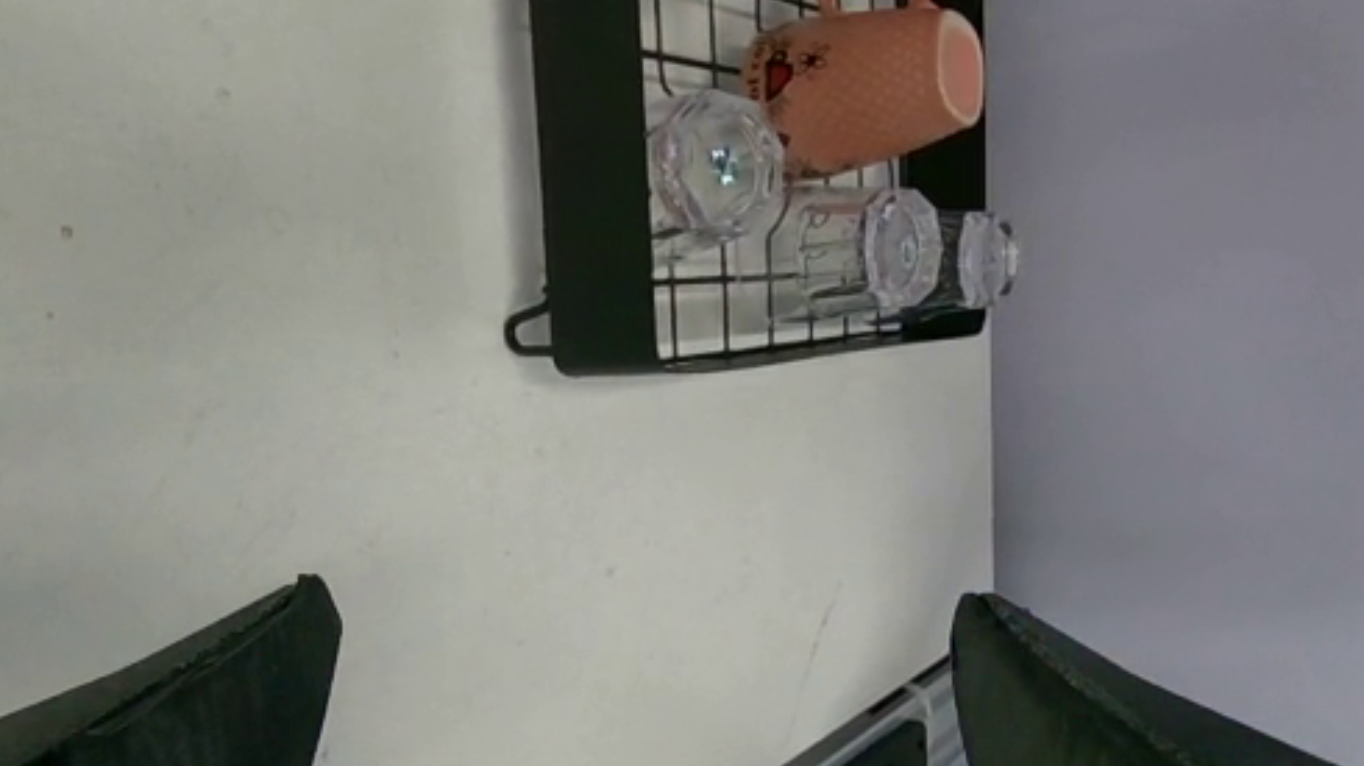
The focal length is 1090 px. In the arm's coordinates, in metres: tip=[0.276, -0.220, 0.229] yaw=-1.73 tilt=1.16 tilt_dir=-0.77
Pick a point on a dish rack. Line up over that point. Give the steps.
Dish rack: at (636, 26)
Where the gripper would land: (6, 526)
Offset right in the image ≈ 0.154 m
Offset up in the image ≈ 0.157 m
Image right, in the arm's axes = (cos(yaw), sin(yaw)) = (cos(-1.73), sin(-1.73)) = (-0.159, -0.987)
Image up, in the arm's axes = (-sin(yaw), cos(yaw)) = (0.987, -0.159)
Move = offset right × image right + offset up × image up = 0.154 × (-0.159, -0.987) + 0.157 × (0.987, -0.159) = (0.130, -0.177) m
Target = tip + move = (0.276, -0.220) + (0.130, -0.177) = (0.406, -0.397) m
Distance to move = √(0.130² + (-0.177)²) = 0.220 m
Lined up before the move (within 0.02 m)? 0.220 ≥ 0.02, so no
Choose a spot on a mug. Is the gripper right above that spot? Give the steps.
Mug: at (864, 84)
Where the gripper would land: (6, 526)
Offset right in the image ≈ 0.280 m
Offset up in the image ≈ 0.171 m
Image right, in the arm's axes = (cos(yaw), sin(yaw)) = (cos(-1.73), sin(-1.73)) = (-0.159, -0.987)
Image up, in the arm's axes = (-sin(yaw), cos(yaw)) = (0.987, -0.159)
Move = offset right × image right + offset up × image up = 0.280 × (-0.159, -0.987) + 0.171 × (0.987, -0.159) = (0.124, -0.304) m
Target = tip + move = (0.276, -0.220) + (0.124, -0.304) = (0.400, -0.524) m
Distance to move = √(0.124² + (-0.304)²) = 0.328 m
Lined up (within 0.02 m)? 0.328 ≥ 0.02, so no
